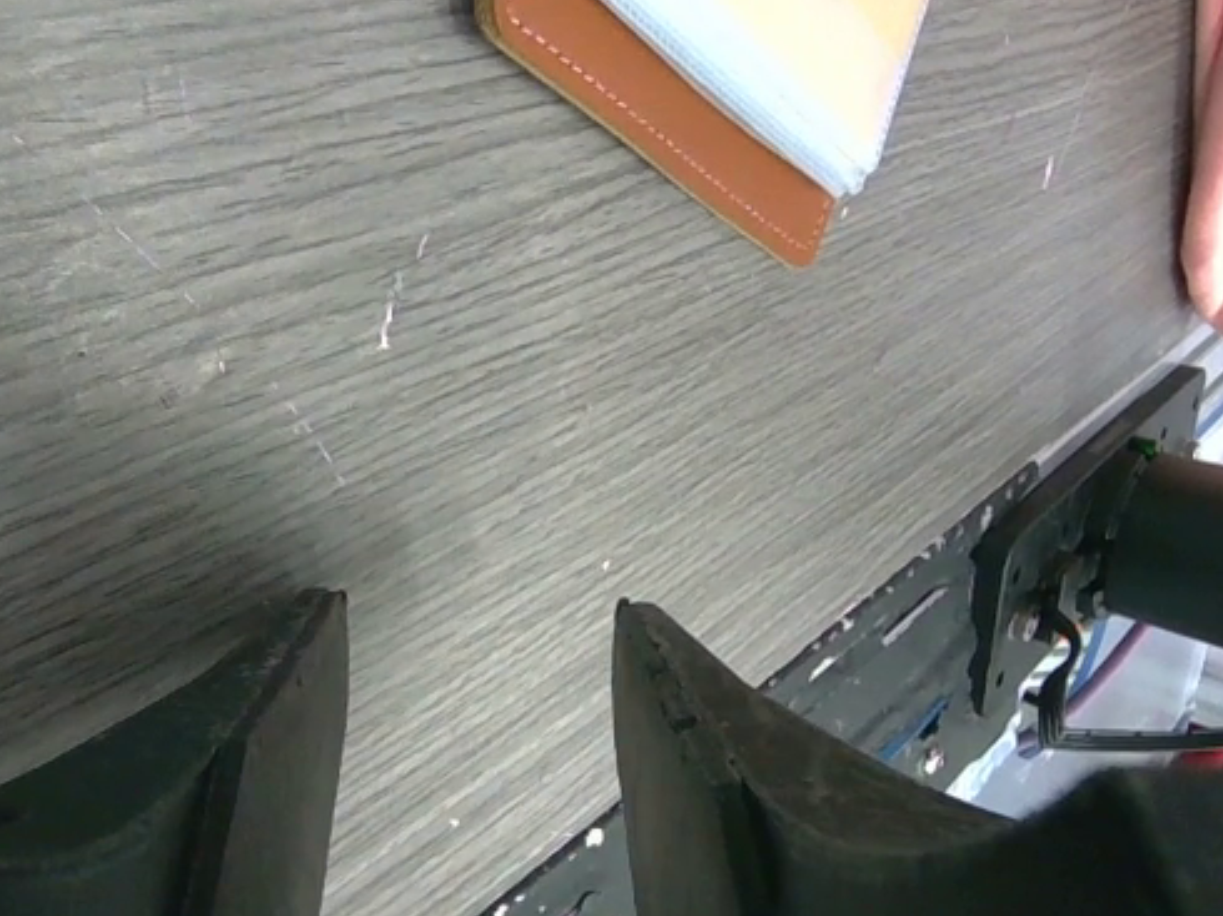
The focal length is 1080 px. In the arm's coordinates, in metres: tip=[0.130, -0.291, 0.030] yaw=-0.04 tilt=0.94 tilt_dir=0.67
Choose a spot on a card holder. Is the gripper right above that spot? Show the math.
Card holder: pixel (550, 23)
Where the gripper would land: (392, 585)
Gap right in the picture: about 0.021 m
Gap up in the picture: about 0.078 m
Picture right, in the arm's axes = (cos(yaw), sin(yaw)) = (cos(-0.04), sin(-0.04)) = (0.999, -0.040)
Picture up, in the arm's axes = (-sin(yaw), cos(yaw)) = (0.040, 0.999)
Move = gap right * picture right + gap up * picture up = 0.021 * (0.999, -0.040) + 0.078 * (0.040, 0.999) = (0.024, 0.077) m
Target = tip + move = (0.130, -0.291) + (0.024, 0.077) = (0.154, -0.214) m
Distance to move = sqrt(0.024^2 + 0.077^2) = 0.081 m
Lined up (within 0.02 m)? 0.081 >= 0.02, so no
